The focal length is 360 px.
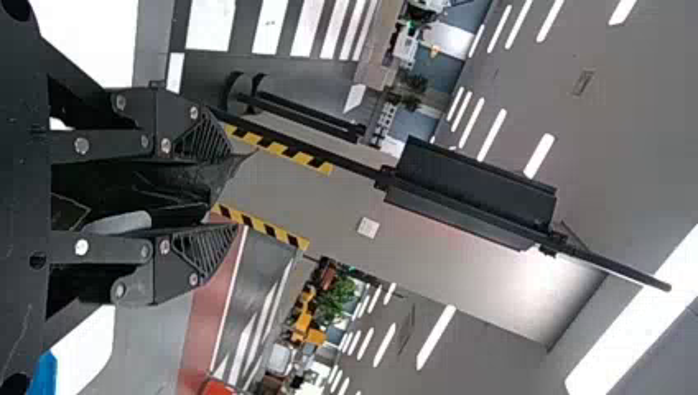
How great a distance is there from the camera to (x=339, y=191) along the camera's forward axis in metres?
2.369

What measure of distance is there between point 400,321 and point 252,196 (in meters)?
5.484

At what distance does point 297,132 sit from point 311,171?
1.119ft

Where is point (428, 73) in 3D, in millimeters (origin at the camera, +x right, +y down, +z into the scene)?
(2794, -4325, 12551)

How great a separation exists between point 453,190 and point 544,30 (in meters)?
5.316

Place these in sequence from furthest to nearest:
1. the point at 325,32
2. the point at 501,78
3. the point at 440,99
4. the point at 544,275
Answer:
the point at 440,99 → the point at 501,78 → the point at 325,32 → the point at 544,275

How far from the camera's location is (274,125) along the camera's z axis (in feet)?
8.272

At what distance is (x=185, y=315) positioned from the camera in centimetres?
302.2

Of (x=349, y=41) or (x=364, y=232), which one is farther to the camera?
(x=349, y=41)

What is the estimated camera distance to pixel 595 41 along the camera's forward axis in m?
3.682

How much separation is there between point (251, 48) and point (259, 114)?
46.3 centimetres

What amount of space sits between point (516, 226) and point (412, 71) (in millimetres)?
12123

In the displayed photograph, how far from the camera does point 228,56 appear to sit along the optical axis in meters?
2.104

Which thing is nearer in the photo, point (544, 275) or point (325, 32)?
point (544, 275)

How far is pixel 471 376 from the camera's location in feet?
11.710

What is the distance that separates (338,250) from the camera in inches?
98.61

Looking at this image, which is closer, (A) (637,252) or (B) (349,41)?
(A) (637,252)

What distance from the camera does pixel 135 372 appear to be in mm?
2525

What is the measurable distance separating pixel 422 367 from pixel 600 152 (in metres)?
3.708

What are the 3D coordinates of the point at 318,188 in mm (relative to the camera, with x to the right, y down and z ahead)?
(-208, -47, 2386)

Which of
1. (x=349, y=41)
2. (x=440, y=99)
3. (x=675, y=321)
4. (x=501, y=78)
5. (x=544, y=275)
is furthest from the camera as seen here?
(x=440, y=99)

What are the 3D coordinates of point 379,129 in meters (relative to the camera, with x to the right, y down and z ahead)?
(1.138, -2.538, 13.636)

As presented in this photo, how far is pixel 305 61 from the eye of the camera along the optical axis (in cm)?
343.9
